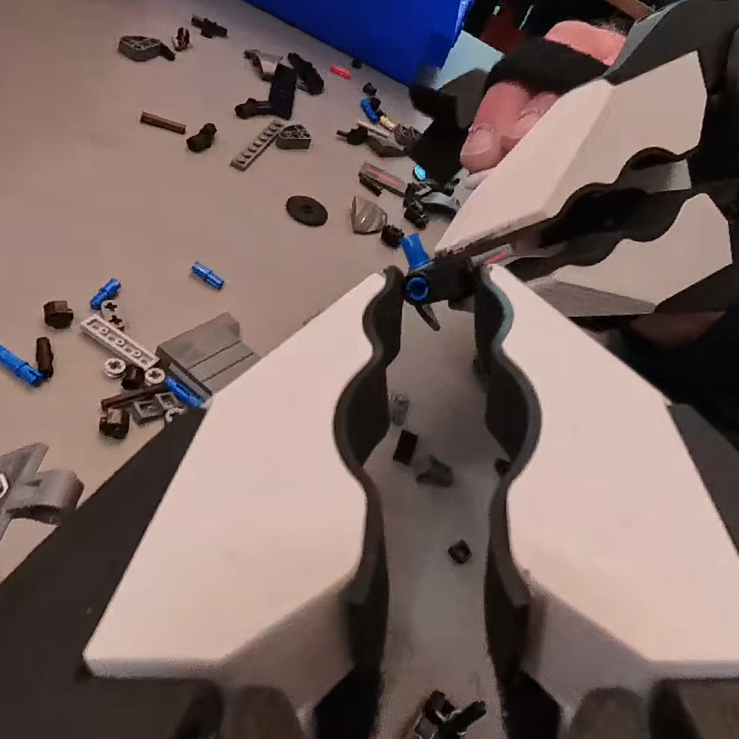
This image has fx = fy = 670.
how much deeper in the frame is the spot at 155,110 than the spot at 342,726 ~17.8 cm.
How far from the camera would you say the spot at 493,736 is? ~23.5 cm.
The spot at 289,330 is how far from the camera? ~32.5 cm.
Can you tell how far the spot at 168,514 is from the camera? ~8.2 cm.
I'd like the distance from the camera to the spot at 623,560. ~7.1 cm.
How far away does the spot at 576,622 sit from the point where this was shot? ~6.6 cm.
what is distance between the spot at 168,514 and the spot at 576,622 ~4.7 cm.
